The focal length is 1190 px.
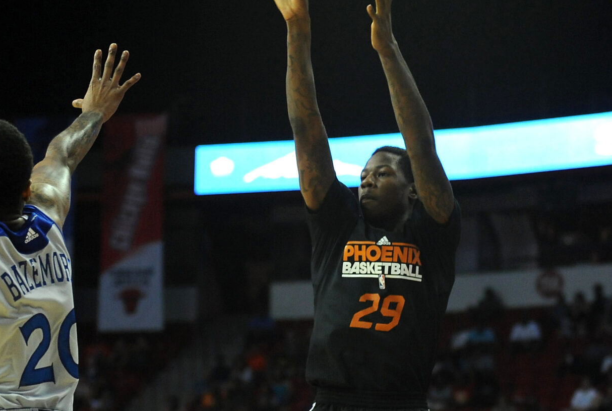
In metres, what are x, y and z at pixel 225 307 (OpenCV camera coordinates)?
(-1.98, 2.51, 29.28)

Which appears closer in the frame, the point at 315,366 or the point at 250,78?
the point at 315,366

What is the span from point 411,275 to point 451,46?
21070mm

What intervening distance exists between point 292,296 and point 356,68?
5.19m

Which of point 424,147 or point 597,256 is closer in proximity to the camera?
point 424,147

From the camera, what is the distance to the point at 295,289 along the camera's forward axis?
2640 centimetres

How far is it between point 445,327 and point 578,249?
3.35 metres

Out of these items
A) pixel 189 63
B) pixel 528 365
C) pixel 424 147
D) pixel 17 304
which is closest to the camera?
pixel 17 304

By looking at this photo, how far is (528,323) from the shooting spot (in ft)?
76.1

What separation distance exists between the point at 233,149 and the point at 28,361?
64.6ft

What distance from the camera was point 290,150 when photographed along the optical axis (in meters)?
22.7

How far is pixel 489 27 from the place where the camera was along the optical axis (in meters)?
24.3

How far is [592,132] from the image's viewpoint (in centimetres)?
2082

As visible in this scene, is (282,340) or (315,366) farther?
(282,340)

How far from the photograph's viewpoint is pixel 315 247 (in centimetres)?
436

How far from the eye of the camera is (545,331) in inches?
910

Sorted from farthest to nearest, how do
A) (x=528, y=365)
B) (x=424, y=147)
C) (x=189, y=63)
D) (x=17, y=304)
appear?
1. (x=189, y=63)
2. (x=528, y=365)
3. (x=424, y=147)
4. (x=17, y=304)

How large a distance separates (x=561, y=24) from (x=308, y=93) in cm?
2081

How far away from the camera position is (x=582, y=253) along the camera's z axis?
24966 mm

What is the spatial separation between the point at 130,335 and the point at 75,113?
201 inches

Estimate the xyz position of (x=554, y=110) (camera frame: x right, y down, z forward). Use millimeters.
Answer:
(4530, -1737, 21793)

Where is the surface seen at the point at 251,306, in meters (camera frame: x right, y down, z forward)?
(-1.33, 2.48, 29.21)

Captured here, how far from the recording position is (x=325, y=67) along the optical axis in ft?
83.3
